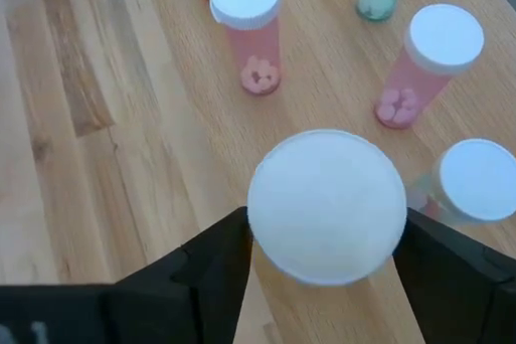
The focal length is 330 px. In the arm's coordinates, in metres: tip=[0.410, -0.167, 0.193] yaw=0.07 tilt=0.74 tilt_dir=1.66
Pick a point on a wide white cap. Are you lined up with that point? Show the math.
Wide white cap: pixel (327, 205)
Spot straight below the gripper: (323, 218)
Gap right in the picture ≈ -0.001 m
Gap up in the picture ≈ -0.002 m
Picture right, in the arm's axes = (cos(yaw), sin(yaw)) = (cos(0.07), sin(0.07)) = (0.998, 0.070)
Picture up, in the arm's axes = (-sin(yaw), cos(yaw)) = (-0.070, 0.998)
Move = gap right * picture right + gap up * picture up = -0.001 * (0.998, 0.070) + (-0.002) * (-0.070, 0.998) = (-0.001, -0.002) m
New position = tip + move = (0.410, -0.167) + (-0.001, -0.002) = (0.409, -0.169) m
Length of the move = sqrt((-0.001)^2 + (-0.002)^2) = 0.002 m
Lined up (within 0.02 m)? 0.002 < 0.02, so yes
